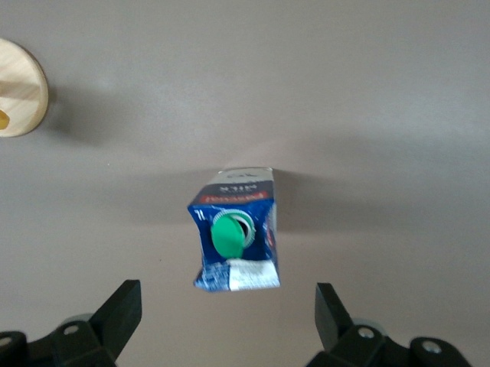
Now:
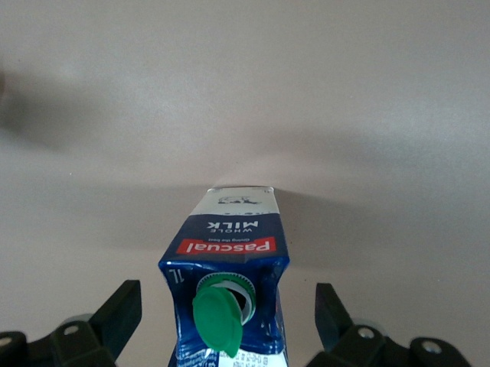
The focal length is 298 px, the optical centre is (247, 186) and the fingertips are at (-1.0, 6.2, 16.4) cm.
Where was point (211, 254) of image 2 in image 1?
[223, 202]
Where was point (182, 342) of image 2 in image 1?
[205, 258]
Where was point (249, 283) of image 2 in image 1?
[249, 218]
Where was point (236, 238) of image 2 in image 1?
[240, 194]
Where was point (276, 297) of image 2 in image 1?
[268, 228]
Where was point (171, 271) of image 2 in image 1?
[196, 212]
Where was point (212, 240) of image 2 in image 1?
[223, 195]
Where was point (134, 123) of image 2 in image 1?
[157, 121]
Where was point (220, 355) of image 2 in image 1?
[230, 268]
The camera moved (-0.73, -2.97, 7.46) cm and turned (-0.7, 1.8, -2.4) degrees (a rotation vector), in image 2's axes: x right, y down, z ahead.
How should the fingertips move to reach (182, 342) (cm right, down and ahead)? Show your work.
Same point in image 1: (205, 258)
Lens distortion: small
With the camera's turn undone = (205, 258) rotated by (0.7, -1.8, 2.4) degrees = (193, 252)
Parallax in y = 252 - 342 = -90 px
Pixels from centre = 252 - 186 = 66 px
Depth = (focal length * move down - pixels from centre * move ahead) / parallax = (298 * (-2.97) - 66 * 7.46) / (-90) = (-885.06 - 492.36) / (-90) = -1377.42 / (-90) = 15.3 cm
Right of the camera = (x - centre x) * depth / focal length = (182 - 247) * 15.3 / 298 = -3.3 cm
Down from the camera = (y - centre y) * depth / focal length = (342 - 186) * 15.3 / 298 = 8.0 cm
Offset = (right, down, depth) - fingertips = (-3.3, 8.0, 15.3) - (-1.0, 6.2, 16.4) = (-2.3, 1.8, -1.1) cm
If I closed now, would that point be between the fingertips? maybe
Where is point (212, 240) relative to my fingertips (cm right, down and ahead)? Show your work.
Same point in image 1: (223, 195)
Lens distortion: small
With the camera's turn undone = (223, 195) rotated by (0.7, -1.8, 2.4) degrees = (213, 190)
Parallax in y = 190 - 240 = -50 px
Pixels from centre = 190 - 186 = 4 px
Depth = (focal length * move down - pixels from centre * move ahead) / parallax = (298 * (-2.97) - 4 * 7.46) / (-50) = (-885.06 - 29.84) / (-50) = -914.9 / (-50) = 18.3 cm
Right of the camera = (x - centre x) * depth / focal length = (212 - 247) * 18.3 / 298 = -2.1 cm
Down from the camera = (y - centre y) * depth / focal length = (240 - 186) * 18.3 / 298 = 3.3 cm
Offset = (right, down, depth) - fingertips = (-2.1, 3.3, 18.3) - (-1.0, 6.2, 16.4) = (-1.1, -2.9, 1.9) cm
If I closed now, would that point be between the fingertips? no
